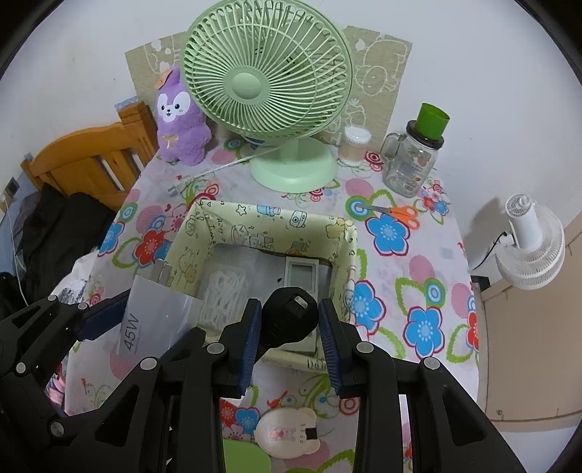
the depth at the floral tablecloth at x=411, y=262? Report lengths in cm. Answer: Close to 32.9 cm.
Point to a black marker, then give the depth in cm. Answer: I'd need a view that shows the black marker, and this one doesn't.
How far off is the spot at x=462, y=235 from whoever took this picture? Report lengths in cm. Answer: 69.3 cm or so.
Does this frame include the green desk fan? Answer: Yes.
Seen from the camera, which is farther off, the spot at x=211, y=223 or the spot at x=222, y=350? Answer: The spot at x=211, y=223, it's more distant.
